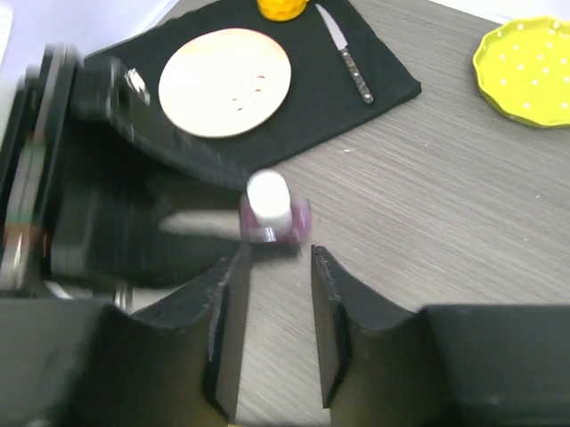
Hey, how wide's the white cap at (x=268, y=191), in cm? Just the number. 1.5
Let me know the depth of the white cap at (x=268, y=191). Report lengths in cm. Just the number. 13.2
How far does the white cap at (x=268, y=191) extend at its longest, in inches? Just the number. 1.0
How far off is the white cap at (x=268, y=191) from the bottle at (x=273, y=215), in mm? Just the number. 9
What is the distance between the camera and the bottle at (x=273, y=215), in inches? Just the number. 5.1
